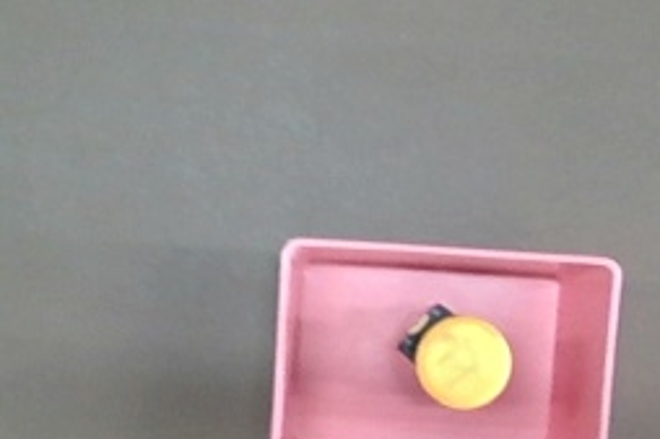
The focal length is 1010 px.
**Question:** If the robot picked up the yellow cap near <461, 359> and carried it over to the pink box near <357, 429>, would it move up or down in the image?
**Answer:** down

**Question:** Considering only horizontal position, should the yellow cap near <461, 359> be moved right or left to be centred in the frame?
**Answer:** left

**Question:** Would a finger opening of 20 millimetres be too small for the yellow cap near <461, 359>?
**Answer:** yes

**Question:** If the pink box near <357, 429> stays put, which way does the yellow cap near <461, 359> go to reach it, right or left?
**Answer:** left

